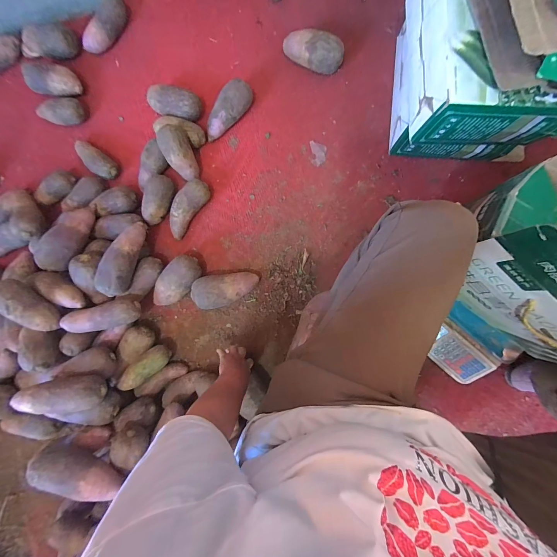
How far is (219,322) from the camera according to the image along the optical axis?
2.418ft

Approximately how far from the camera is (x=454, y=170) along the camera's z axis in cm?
73.6

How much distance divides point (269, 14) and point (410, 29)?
0.403 metres

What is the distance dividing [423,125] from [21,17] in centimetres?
107.1

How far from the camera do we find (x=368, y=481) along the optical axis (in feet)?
0.648

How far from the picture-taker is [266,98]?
759mm

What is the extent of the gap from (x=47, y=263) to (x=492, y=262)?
0.899 meters

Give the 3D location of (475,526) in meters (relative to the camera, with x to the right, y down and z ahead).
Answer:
(0.146, 0.184, 0.200)

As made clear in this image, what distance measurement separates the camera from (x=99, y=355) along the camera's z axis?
66.1 cm

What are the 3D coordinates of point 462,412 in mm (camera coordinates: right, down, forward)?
(473, 344, 690)

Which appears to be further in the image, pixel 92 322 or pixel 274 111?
pixel 274 111

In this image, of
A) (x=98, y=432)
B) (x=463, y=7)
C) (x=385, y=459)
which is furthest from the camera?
(x=98, y=432)

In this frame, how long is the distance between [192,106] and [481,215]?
70.8 centimetres

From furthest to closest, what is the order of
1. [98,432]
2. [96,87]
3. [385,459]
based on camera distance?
[96,87]
[98,432]
[385,459]

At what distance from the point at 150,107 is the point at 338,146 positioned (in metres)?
0.540

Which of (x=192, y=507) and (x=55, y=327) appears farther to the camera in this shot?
(x=55, y=327)

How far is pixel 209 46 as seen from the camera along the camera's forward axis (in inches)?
30.24

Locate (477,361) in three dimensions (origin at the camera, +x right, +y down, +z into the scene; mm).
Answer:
(476, 198, 645)

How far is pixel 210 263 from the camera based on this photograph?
0.755m

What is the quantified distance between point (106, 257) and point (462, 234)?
710 mm

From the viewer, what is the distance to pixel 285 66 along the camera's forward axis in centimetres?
75.4

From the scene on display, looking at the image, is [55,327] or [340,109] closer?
[55,327]

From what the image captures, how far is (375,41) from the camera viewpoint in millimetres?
735
